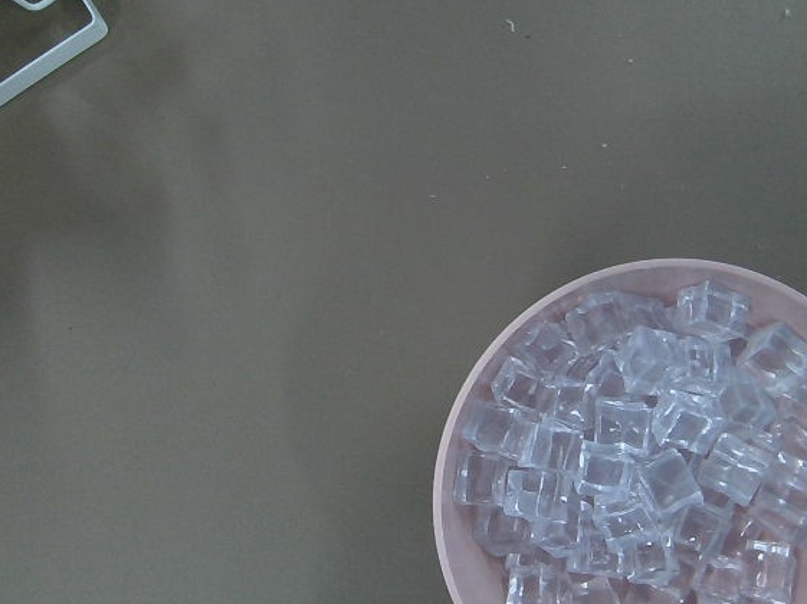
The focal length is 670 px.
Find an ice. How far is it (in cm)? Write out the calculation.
Pixel: (714, 312)
Edge pixels: (676, 305), (747, 316)
Size in pixels = √((747 - 676)² + (316 - 305)²) = 72 px
True size ≈ 3.0 cm
Distance = focal length × true size / size in pixels = 670 × 3.0 / 72 = 27.9 cm
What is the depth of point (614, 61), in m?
0.372
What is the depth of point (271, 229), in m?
0.370
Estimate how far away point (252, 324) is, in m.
0.369
